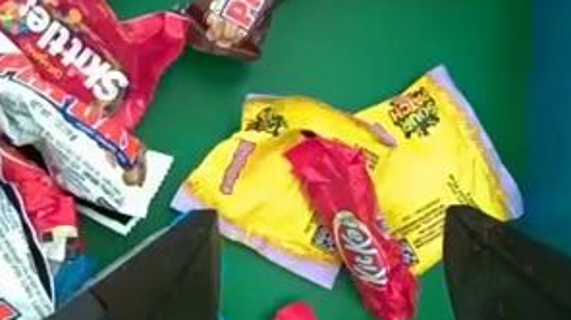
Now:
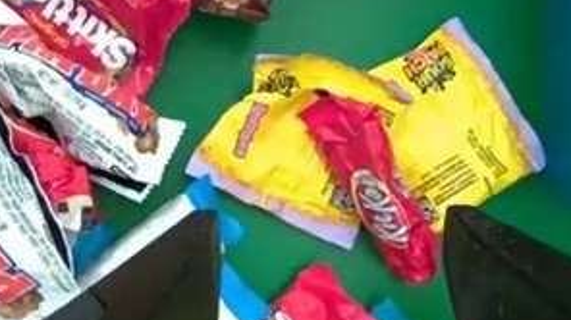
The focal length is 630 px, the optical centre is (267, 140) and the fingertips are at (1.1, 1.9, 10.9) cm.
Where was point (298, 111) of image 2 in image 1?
[284, 150]
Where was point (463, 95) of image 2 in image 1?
[446, 141]
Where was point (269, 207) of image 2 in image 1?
[252, 244]
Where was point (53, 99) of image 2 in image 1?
[43, 129]
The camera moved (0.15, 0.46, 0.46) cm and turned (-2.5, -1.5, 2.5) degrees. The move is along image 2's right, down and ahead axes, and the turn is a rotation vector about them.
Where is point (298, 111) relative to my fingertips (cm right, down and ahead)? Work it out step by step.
In image 1: (284, 150)
Lens distortion: small, but the parallax is too slight for a reliable depth
Depth: about 26.3 cm
Right of the camera = (x - centre x) * depth / focal length = (298 - 267) * 26.3 / 630 = 1.3 cm
Down from the camera = (y - centre y) * depth / focal length = (111 - 140) * 26.3 / 630 = -1.2 cm
Offset = (right, down, depth) - fingertips = (1.3, -1.2, 26.3) - (1.1, 1.9, 10.9) = (0.2, -3.1, 15.4) cm
Is that point where the fingertips would close? no
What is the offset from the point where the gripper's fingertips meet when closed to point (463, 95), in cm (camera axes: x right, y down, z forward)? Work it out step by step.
In image 1: (446, 141)
Lens distortion: small, but the parallax is too slight for a reliable depth
Depth: about 28.3 cm
Right of the camera = (x - centre x) * depth / focal length = (463 - 267) * 28.3 / 630 = 8.8 cm
Down from the camera = (y - centre y) * depth / focal length = (95 - 140) * 28.3 / 630 = -2.0 cm
Offset = (right, down, depth) - fingertips = (8.8, -2.0, 28.3) - (1.1, 1.9, 10.9) = (7.7, -3.9, 17.4) cm
Is that point where the fingertips would close? no
